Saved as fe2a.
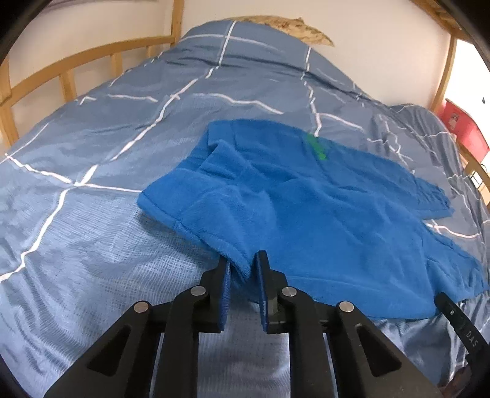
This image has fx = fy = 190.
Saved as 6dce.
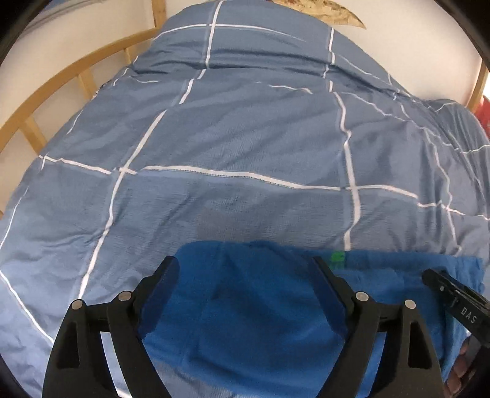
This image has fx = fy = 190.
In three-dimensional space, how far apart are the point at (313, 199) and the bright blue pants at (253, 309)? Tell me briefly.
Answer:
14.3 centimeters
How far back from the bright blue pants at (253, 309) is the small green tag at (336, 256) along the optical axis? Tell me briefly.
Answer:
Roughly 4.5 centimeters farther from the camera.
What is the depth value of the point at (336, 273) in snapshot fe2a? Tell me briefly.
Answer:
Somewhere near 12.9 centimeters.
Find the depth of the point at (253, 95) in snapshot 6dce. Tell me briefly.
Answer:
30.8 centimeters, roughly.
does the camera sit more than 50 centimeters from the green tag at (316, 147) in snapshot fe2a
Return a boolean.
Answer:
False
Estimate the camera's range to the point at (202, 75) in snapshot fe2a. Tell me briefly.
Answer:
About 44.4 centimeters from the camera.
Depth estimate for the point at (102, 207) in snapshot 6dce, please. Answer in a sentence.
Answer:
The point at (102, 207) in snapshot 6dce sits about 21.5 centimeters away.
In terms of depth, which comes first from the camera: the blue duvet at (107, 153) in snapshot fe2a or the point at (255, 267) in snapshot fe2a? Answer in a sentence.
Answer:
It's the point at (255, 267) in snapshot fe2a.
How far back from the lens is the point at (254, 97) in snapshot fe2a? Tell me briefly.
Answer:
Approximately 36.7 centimeters.
